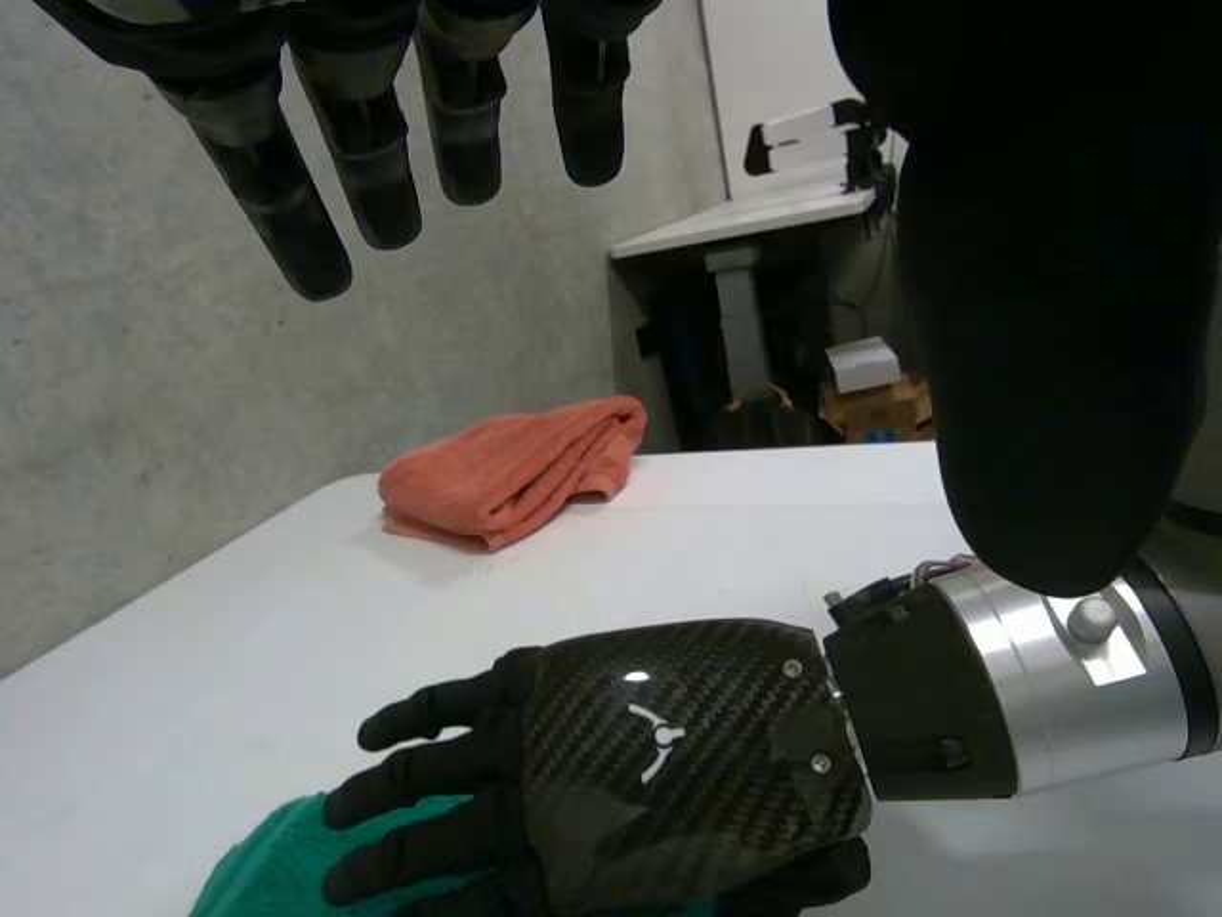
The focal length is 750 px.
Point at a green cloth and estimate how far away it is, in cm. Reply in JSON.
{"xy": [277, 870], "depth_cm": 30.7}
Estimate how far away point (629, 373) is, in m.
1.843
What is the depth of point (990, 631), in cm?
20.4
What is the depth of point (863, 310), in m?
2.009
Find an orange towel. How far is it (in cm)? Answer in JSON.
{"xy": [518, 469], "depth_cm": 66.1}
